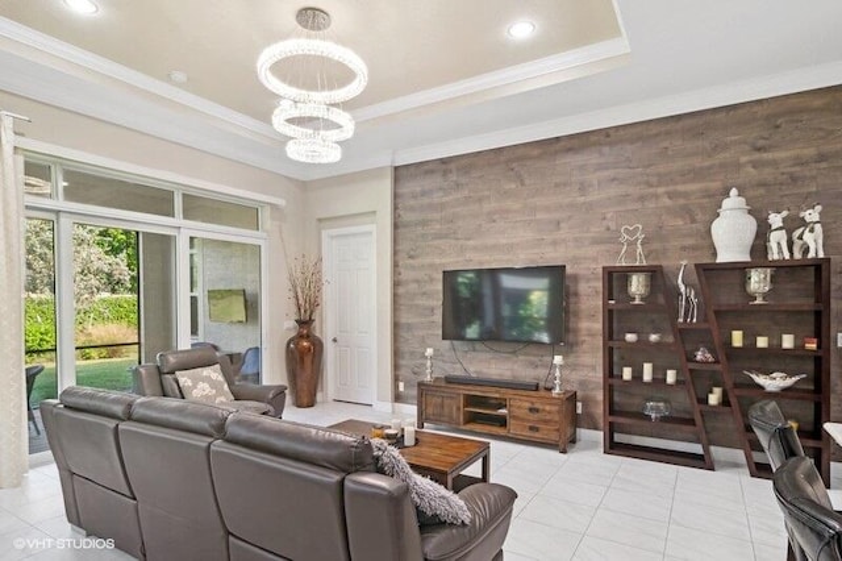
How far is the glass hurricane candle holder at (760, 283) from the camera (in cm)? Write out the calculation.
Edge pixels: (759, 267), (759, 304)
Actual size ≈ 28.1 cm
Size in pixels = 304 - 267 = 37 px
Focal length ≈ 470 px
Distance = focal length × actual size / size in pixels = 470 × 28.1 / 37 = 356.9 cm
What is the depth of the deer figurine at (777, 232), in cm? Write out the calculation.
Edge pixels: (777, 212), (778, 260)
Actual size ≈ 36.8 cm
Size in pixels = √((778 - 777)² + (260 - 212)²) = 48 px
Distance = focal length × actual size / size in pixels = 470 × 36.8 / 48 = 360.3 cm
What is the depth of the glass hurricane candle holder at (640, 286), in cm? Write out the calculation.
Edge pixels: (639, 272), (639, 304)
Actual size ≈ 27.7 cm
Size in pixels = 304 - 272 = 32 px
Distance = focal length × actual size / size in pixels = 470 × 27.7 / 32 = 406.8 cm
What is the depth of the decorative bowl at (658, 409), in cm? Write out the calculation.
Edge pixels: (642, 410), (670, 410)
Actual size ≈ 23.8 cm
Size in pixels = 670 - 642 = 28 px
Distance = focal length × actual size / size in pixels = 470 × 23.8 / 28 = 399.5 cm
